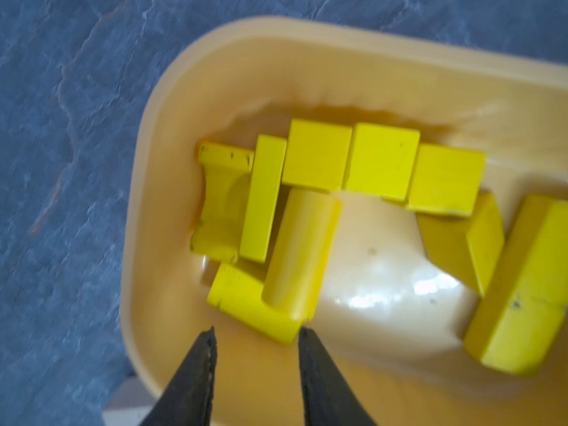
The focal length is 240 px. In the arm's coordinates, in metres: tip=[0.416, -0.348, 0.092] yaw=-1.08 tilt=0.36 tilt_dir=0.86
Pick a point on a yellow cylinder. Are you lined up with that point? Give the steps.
Yellow cylinder: pixel (292, 287)
Where the gripper would land: (260, 298)
Offset right in the picture ≈ 0.017 m
Offset up in the picture ≈ 0.009 m
Picture right, in the arm's axes = (cos(yaw), sin(yaw)) = (cos(-1.08), sin(-1.08)) = (0.471, -0.882)
Picture up, in the arm's axes = (-sin(yaw), cos(yaw)) = (0.882, 0.471)
Move = offset right × picture right + offset up × picture up = 0.017 × (0.471, -0.882) + 0.009 × (0.882, 0.471) = (0.016, -0.011) m
Goal = tip + move = (0.416, -0.348) + (0.016, -0.011) = (0.432, -0.359) m
Distance to move = √(0.016² + (-0.011)²) = 0.019 m
Lined up (within 0.02 m)? 0.019 < 0.02, so yes
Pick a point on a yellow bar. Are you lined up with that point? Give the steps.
Yellow bar: pixel (271, 147)
Where the gripper would land: (260, 298)
Offset right in the picture ≈ 0.006 m
Offset up in the picture ≈ 0.076 m
Picture right, in the arm's axes = (cos(yaw), sin(yaw)) = (cos(-1.08), sin(-1.08)) = (0.471, -0.882)
Picture up, in the arm's axes = (-sin(yaw), cos(yaw)) = (0.882, 0.471)
Move = offset right × picture right + offset up × picture up = 0.006 × (0.471, -0.882) + 0.076 × (0.882, 0.471) = (0.070, 0.031) m
Goal = tip + move = (0.416, -0.348) + (0.070, 0.031) = (0.486, -0.317) m
Distance to move = √(0.070² + 0.031²) = 0.077 m
Lined up (within 0.02 m)? 0.077 ≥ 0.02, so no
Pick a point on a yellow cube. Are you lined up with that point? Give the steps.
Yellow cube: pixel (318, 145)
Where the gripper would land: (260, 298)
Offset right in the picture ≈ 0.028 m
Offset up in the picture ≈ 0.077 m
Picture right, in the arm's axes = (cos(yaw), sin(yaw)) = (cos(-1.08), sin(-1.08)) = (0.471, -0.882)
Picture up, in the arm's axes = (-sin(yaw), cos(yaw)) = (0.882, 0.471)
Move = offset right × picture right + offset up × picture up = 0.028 × (0.471, -0.882) + 0.077 × (0.882, 0.471) = (0.081, 0.012) m
Goal = tip + move = (0.416, -0.348) + (0.081, 0.012) = (0.497, -0.336) m
Distance to move = √(0.081² + 0.012²) = 0.082 m
Lined up (within 0.02 m)? 0.082 ≥ 0.02, so no
